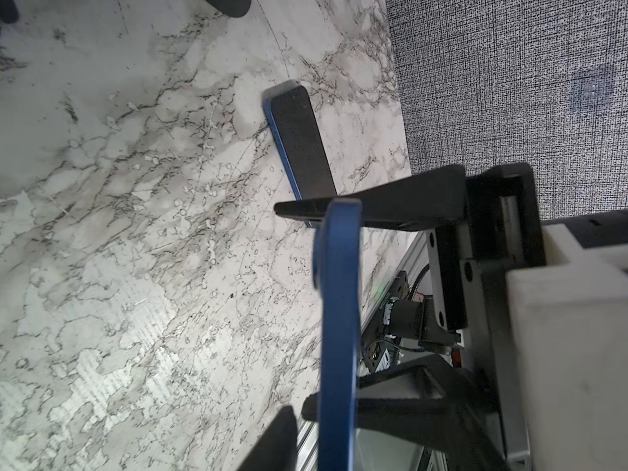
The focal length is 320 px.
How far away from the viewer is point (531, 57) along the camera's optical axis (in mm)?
532

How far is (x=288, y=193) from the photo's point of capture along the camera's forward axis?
37.9cm

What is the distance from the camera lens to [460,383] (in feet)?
0.394

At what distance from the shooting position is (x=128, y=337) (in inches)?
9.93

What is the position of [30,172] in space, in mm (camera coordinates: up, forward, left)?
(33, 214, 155)

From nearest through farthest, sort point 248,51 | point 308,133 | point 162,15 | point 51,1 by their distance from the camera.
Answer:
point 51,1 → point 162,15 → point 248,51 → point 308,133

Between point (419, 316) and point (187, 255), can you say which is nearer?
point (187, 255)

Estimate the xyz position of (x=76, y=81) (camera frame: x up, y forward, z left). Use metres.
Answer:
(0.089, 0.230, 0.142)

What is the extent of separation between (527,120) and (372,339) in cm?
49.7

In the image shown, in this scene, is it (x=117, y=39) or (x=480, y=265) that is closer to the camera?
(x=480, y=265)

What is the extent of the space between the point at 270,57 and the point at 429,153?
0.477 metres

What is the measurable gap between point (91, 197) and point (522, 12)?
2.207 ft

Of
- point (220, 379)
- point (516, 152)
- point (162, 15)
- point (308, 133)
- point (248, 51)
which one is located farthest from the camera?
point (516, 152)

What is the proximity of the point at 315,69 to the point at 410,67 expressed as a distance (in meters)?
0.345

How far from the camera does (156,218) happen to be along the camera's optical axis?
266mm

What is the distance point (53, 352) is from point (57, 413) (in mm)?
34

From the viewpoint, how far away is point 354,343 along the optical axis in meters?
0.070

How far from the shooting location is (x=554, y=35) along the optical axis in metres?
0.501

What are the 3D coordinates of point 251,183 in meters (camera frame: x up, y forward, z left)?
(0.048, 0.337, 0.057)

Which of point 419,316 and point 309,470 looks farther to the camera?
point 419,316

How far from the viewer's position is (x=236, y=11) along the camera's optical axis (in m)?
0.319

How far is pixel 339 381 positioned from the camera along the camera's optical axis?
0.070 metres

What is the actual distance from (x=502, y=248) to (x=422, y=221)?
0.031 meters
